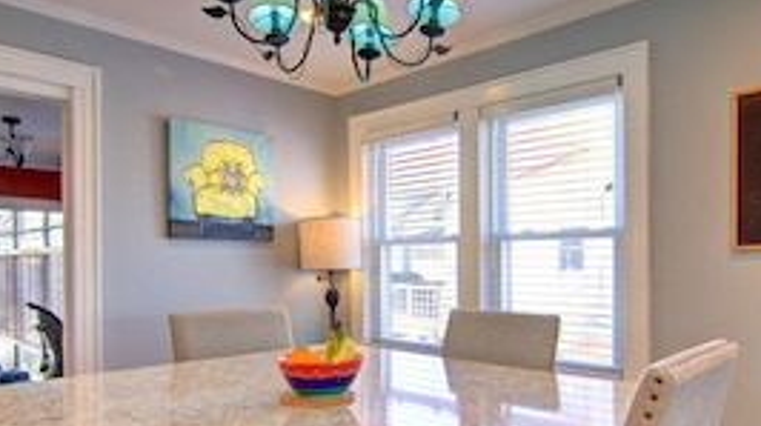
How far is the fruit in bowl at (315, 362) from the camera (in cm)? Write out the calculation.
Edge pixels: (283, 379), (362, 351)
Real size ≈ 19.8 cm
Size in the image = √((362 − 283)² + (379 − 351)²) = 84 px
Focal length ≈ 620 px
Distance from the camera = focal length × real size / size in the image = 620 × 19.8 / 84 = 146.1 cm
